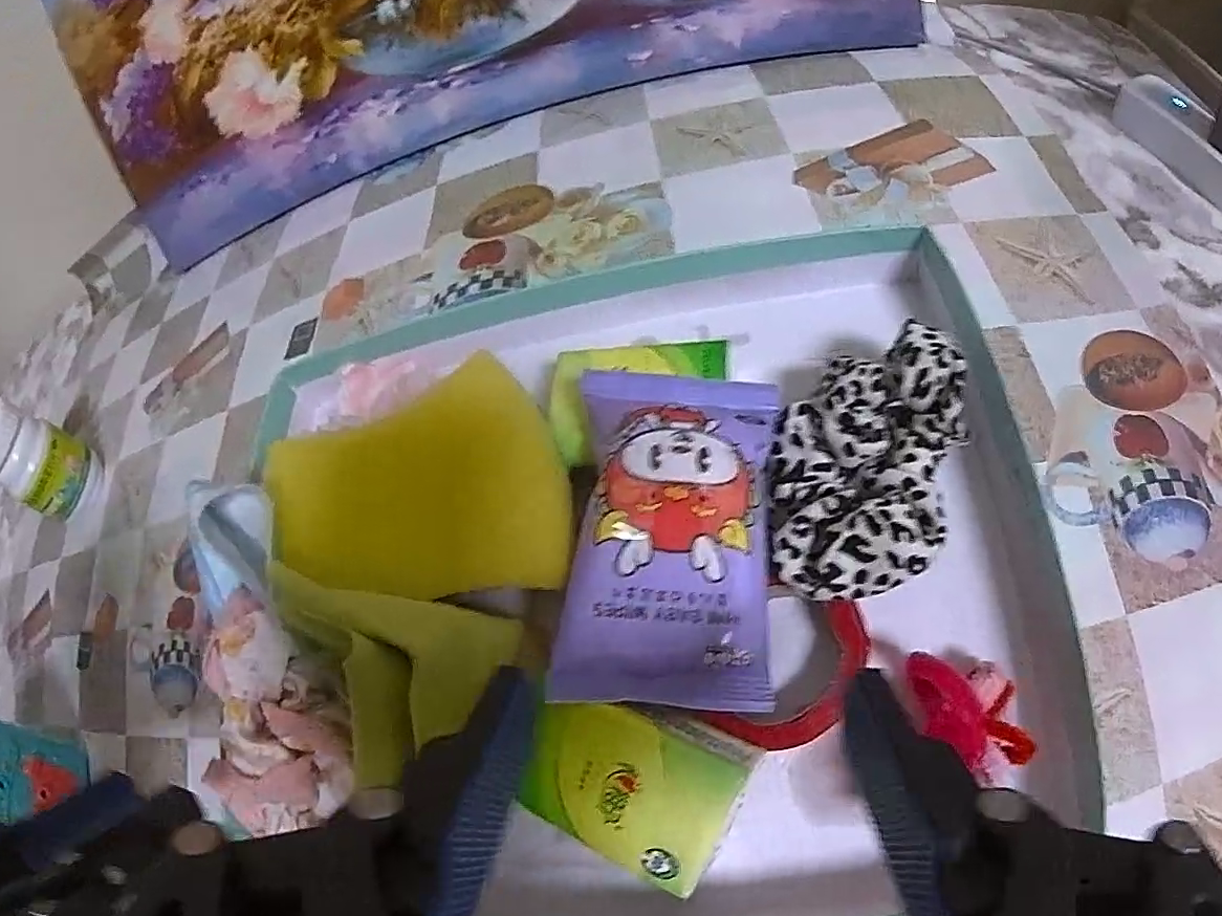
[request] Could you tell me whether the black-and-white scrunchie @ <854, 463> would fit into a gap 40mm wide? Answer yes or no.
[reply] no
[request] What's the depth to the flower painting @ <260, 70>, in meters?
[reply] Roughly 0.286m.
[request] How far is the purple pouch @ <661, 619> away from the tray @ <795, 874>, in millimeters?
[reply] roughly 90mm
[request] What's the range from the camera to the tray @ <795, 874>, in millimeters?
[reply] The tray @ <795, 874> sits about 171mm away.
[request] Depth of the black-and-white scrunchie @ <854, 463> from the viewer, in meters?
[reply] Depth: 0.193m.
